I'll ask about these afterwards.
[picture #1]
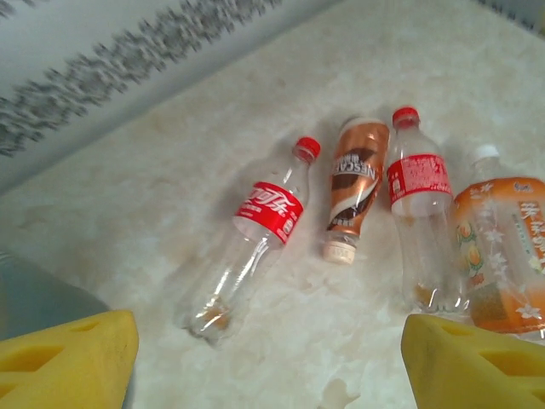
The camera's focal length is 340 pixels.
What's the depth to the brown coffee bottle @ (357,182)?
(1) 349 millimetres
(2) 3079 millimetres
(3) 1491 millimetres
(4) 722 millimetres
1
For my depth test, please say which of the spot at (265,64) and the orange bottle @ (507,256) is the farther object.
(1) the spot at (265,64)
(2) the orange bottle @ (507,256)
1
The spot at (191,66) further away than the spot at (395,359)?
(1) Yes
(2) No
1
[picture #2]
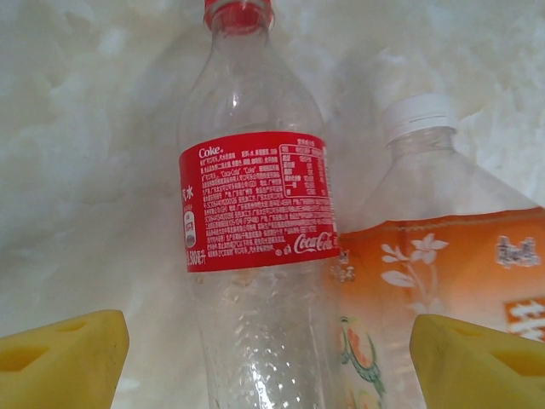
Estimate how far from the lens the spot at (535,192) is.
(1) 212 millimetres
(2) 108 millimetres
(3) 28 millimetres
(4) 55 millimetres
1
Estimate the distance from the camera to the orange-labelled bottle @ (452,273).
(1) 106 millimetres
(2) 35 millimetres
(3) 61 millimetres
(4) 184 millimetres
1
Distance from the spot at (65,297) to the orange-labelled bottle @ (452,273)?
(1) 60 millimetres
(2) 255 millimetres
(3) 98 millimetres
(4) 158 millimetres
4
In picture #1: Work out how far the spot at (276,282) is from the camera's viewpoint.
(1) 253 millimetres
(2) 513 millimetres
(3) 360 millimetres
3
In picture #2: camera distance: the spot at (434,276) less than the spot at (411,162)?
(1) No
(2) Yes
2
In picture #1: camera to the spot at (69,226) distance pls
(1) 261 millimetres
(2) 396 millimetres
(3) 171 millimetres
2
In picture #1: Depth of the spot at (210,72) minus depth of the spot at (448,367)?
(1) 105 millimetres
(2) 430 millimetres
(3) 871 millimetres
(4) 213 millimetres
2
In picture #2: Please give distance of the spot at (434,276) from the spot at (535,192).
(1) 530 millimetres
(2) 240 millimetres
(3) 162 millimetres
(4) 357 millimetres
3
